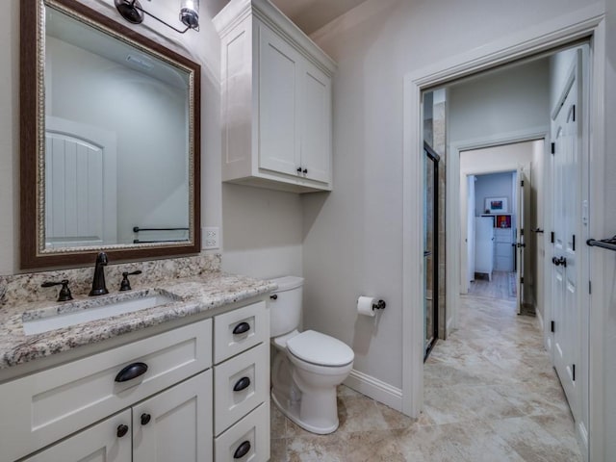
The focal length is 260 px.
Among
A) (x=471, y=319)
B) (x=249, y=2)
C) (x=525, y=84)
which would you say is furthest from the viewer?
(x=471, y=319)

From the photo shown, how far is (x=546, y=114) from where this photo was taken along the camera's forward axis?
2488 mm

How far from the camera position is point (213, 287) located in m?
1.16

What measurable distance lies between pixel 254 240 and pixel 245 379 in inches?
36.2

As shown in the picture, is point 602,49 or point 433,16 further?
point 433,16

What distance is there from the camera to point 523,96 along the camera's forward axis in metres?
2.62

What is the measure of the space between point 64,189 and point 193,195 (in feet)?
1.72

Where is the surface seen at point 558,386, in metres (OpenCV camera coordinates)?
(1.80, 1.12, 1.89)

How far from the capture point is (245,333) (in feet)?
3.60

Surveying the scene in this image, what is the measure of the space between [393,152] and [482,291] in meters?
4.09

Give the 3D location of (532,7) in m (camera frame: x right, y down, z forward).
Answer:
(1.06, -1.05, 1.24)

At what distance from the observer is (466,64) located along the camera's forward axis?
4.65ft

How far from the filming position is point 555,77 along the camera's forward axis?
83.7 inches

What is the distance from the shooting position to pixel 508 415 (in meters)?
1.62

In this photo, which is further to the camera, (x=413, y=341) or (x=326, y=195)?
(x=326, y=195)

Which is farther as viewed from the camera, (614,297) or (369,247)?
(369,247)

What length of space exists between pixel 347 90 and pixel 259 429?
82.8 inches

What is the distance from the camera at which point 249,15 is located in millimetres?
1376

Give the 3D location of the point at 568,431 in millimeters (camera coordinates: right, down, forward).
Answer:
(1466, 1130, 1482)

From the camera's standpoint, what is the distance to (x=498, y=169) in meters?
3.93

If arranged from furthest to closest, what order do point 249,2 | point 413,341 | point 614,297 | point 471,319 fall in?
point 471,319 → point 413,341 → point 249,2 → point 614,297

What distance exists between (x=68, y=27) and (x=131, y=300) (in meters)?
1.14

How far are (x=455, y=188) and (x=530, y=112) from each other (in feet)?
3.07
